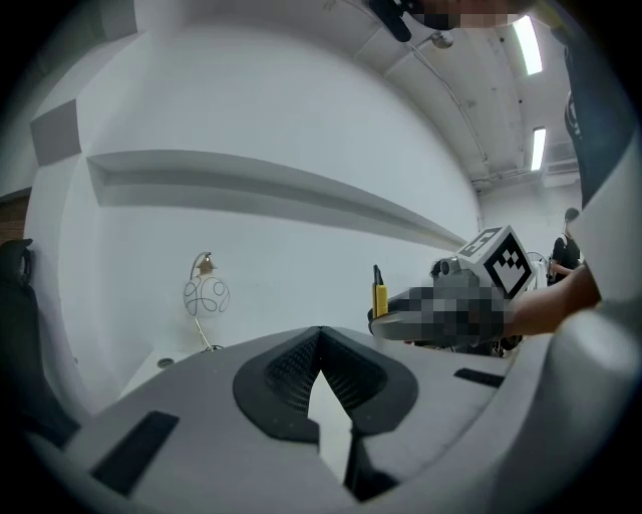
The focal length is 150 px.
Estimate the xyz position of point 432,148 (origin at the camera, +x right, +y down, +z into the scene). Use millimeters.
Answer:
(1111, -1047, 1111)

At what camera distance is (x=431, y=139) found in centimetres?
114.2

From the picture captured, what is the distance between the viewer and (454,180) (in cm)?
134.6

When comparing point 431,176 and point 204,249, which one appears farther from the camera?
point 431,176

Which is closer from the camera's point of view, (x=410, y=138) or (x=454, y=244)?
(x=410, y=138)

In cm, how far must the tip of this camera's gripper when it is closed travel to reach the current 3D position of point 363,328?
86.8

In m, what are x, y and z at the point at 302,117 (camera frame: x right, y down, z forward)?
(-0.076, -0.571, 0.508)

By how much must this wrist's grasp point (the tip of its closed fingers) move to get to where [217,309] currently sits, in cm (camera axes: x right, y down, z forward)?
(-28.3, 9.6, 23.4)

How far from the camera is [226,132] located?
15.01 inches

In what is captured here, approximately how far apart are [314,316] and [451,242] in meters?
1.96

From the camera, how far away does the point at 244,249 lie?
0.57 metres

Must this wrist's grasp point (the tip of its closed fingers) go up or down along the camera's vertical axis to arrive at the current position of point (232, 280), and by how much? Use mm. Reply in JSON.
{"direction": "down", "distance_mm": 53}

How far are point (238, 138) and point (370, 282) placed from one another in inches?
36.66

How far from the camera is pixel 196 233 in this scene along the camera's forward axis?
48.2 cm

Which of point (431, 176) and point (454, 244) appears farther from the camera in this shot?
point (454, 244)

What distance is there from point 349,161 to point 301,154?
0.748ft

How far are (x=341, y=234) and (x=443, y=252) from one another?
56.16 inches

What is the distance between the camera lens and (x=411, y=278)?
3.536 ft

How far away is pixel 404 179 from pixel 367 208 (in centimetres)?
29.9

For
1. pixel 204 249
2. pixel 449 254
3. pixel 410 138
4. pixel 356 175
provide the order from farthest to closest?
pixel 449 254 > pixel 410 138 > pixel 356 175 > pixel 204 249

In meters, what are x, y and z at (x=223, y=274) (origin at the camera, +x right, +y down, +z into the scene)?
(-0.378, 0.081, 0.527)

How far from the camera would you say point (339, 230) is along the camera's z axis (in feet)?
2.54

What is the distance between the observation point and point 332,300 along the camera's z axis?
29.35 inches

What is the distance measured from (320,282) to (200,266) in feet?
1.65

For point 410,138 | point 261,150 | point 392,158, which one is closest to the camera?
point 261,150

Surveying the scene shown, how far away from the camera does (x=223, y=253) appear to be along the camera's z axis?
20.86 inches

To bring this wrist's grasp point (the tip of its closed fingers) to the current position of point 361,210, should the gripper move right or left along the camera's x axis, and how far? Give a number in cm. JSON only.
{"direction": "right", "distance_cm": 23.2}
